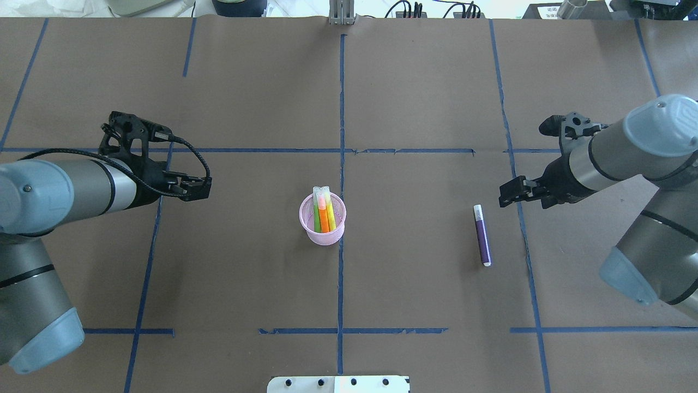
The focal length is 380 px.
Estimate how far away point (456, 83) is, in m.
0.972
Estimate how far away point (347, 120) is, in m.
0.929
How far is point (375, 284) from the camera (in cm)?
79.1
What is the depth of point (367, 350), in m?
0.742
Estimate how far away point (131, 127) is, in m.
0.519
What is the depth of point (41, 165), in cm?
40.8
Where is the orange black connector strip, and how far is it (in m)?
(404, 14), 1.133 m
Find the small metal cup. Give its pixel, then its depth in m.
(569, 9), 1.073 m
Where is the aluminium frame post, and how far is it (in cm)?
(340, 12), 99.2 cm
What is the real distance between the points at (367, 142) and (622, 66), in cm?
69.6
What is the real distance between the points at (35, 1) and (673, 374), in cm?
186.5
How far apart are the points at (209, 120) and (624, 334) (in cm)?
101.0
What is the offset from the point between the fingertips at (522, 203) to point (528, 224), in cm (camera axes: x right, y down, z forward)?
5.5, 4.6, 9.1
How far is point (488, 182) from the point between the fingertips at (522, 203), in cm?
13.7
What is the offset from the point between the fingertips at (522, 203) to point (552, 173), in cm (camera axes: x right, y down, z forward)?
-1.1, -5.1, -13.3
